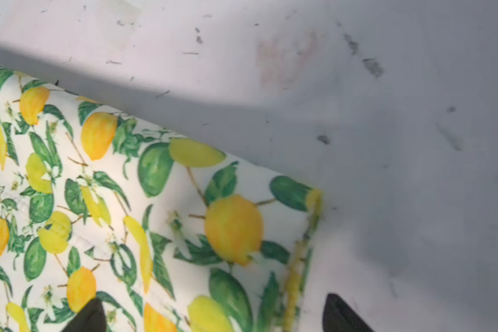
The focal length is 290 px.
From fingertips to the lemon-print skirt seen at 40,204, what's the distance? (Unit: cm)
~12.8 cm
